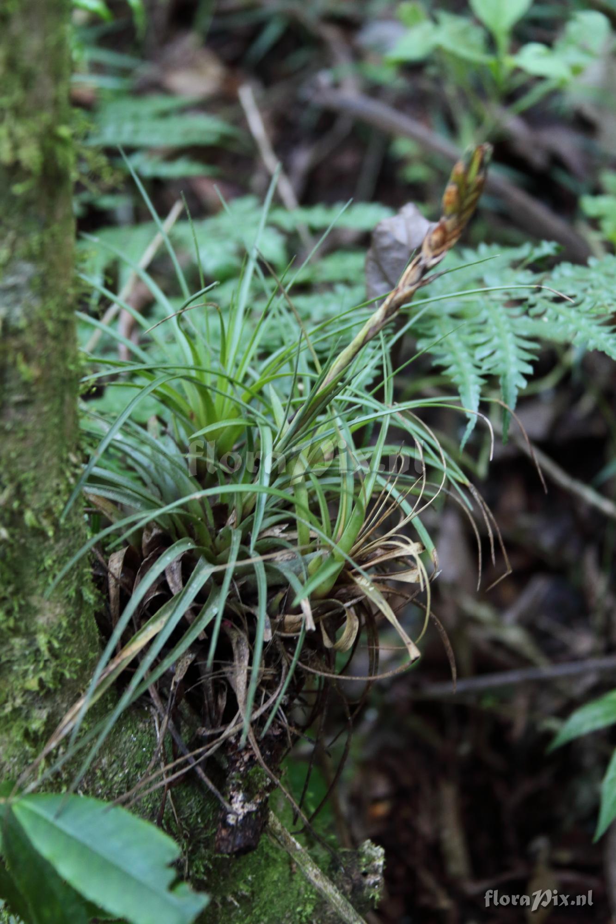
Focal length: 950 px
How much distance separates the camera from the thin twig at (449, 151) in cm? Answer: 96.6 cm
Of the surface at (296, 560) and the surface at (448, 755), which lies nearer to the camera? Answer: the surface at (296, 560)
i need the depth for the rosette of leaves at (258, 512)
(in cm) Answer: 47.5 cm
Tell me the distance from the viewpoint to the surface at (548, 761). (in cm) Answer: 94.8 cm
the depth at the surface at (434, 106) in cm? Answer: 121.9 cm
